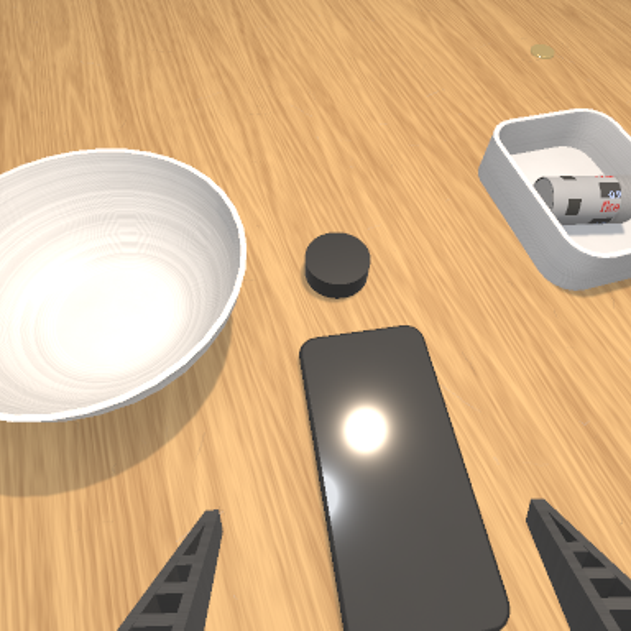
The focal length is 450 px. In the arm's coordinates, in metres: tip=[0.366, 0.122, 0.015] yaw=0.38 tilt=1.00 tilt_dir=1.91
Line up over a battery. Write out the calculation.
Battery: pixel (590, 198)
Going straight down, the gripper lands at: (344, 546)
Offset right in the picture ~ 0.172 m
Offset up in the picture ~ 0.198 m
Picture right, in the arm's axes = (cos(yaw), sin(yaw)) = (cos(0.38), sin(0.38)) = (0.929, 0.371)
Picture up, in the arm's axes = (-sin(yaw), cos(yaw)) = (-0.371, 0.929)
Move = offset right * picture right + offset up * picture up = 0.172 * (0.929, 0.371) + 0.198 * (-0.371, 0.929) = (0.086, 0.248) m
Goal = tip + move = (0.366, 0.122) + (0.086, 0.248) = (0.452, 0.370) m
Distance to move = sqrt(0.086**2 + 0.248**2) = 0.262 m
Already lined up (within 0.02 m)? 0.262 >= 0.02, so no
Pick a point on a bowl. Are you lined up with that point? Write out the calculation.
Bowl: pixel (73, 285)
Going straight down, the gripper lands at: (344, 546)
Offset right in the picture ~ -0.159 m
Offset up in the picture ~ 0.149 m
Picture right, in the arm's axes = (cos(yaw), sin(yaw)) = (cos(0.38), sin(0.38)) = (0.929, 0.371)
Picture up, in the arm's axes = (-sin(yaw), cos(yaw)) = (-0.371, 0.929)
Move = offset right * picture right + offset up * picture up = -0.159 * (0.929, 0.371) + 0.149 * (-0.371, 0.929) = (-0.203, 0.079) m
Goal = tip + move = (0.366, 0.122) + (-0.203, 0.079) = (0.163, 0.201) m
Distance to move = sqrt((-0.203)**2 + 0.079**2) = 0.218 m
Lined up (within 0.02 m)? 0.218 >= 0.02, so no
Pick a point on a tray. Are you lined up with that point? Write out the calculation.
Tray: pixel (585, 153)
Going straight down, the gripper lands at: (344, 546)
Offset right in the picture ~ 0.210 m
Offset up in the picture ~ 0.278 m
Picture right, in the arm's axes = (cos(yaw), sin(yaw)) = (cos(0.38), sin(0.38)) = (0.929, 0.371)
Picture up, in the arm's axes = (-sin(yaw), cos(yaw)) = (-0.371, 0.929)
Move = offset right * picture right + offset up * picture up = 0.210 * (0.929, 0.371) + 0.278 * (-0.371, 0.929) = (0.092, 0.336) m
Goal = tip + move = (0.366, 0.122) + (0.092, 0.336) = (0.458, 0.458) m
Distance to move = sqrt(0.092**2 + 0.336**2) = 0.348 m
Lined up (within 0.02 m)? 0.348 >= 0.02, so no
